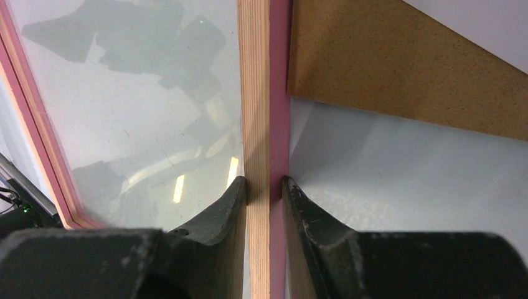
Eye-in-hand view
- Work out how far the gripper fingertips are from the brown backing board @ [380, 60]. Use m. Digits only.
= 0.083
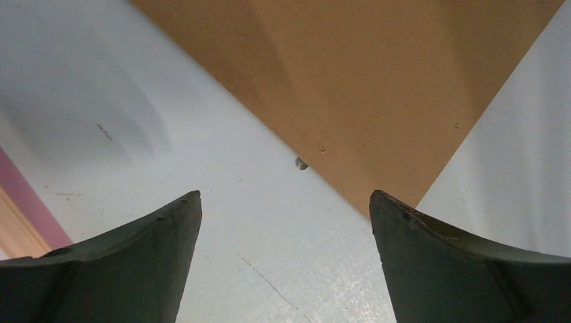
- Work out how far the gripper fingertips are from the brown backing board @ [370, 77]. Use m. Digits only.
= 0.117
